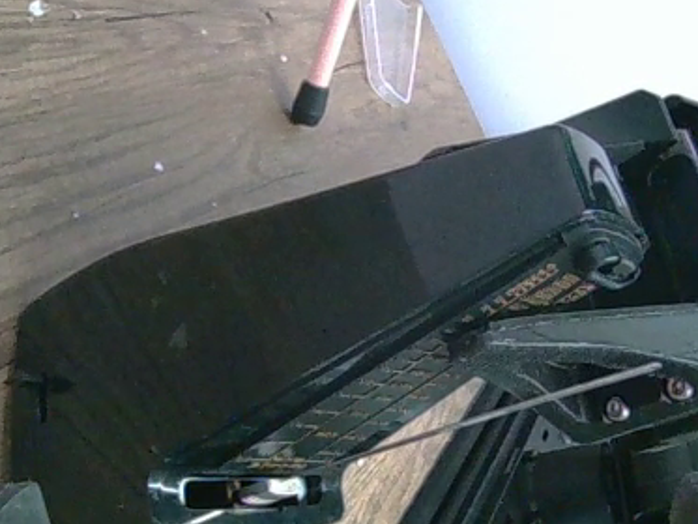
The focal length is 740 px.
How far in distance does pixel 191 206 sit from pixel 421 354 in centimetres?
21.2

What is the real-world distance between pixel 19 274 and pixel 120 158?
8.1cm

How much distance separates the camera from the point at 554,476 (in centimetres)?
49.4

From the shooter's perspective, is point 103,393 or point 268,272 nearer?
point 268,272

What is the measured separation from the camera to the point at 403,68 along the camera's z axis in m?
0.610

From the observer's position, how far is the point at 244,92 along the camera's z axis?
1.389ft

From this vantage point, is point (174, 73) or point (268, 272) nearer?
point (268, 272)

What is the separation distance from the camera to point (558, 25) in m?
0.706

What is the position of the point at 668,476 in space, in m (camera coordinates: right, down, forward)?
(0.189, 0.127, 0.431)

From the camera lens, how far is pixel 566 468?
49.2cm

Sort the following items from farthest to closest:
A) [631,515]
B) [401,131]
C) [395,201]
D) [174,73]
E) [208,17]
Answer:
[401,131], [631,515], [208,17], [174,73], [395,201]

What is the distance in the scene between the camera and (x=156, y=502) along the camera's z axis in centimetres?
19.2

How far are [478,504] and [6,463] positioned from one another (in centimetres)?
31.5

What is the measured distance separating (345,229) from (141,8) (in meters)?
0.258

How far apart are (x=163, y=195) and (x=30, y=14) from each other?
0.096m

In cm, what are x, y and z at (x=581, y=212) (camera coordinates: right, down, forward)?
(5.0, -1.1, 15.9)

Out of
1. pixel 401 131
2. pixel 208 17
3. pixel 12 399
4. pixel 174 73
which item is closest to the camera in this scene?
pixel 12 399

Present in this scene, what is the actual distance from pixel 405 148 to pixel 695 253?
0.380 m

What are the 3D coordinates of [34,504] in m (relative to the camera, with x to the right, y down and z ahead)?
(-0.039, 0.030, 0.092)

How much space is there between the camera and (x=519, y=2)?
2.347 feet

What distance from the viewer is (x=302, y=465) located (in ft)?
0.669

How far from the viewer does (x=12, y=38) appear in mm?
304

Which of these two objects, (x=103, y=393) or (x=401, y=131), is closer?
(x=103, y=393)
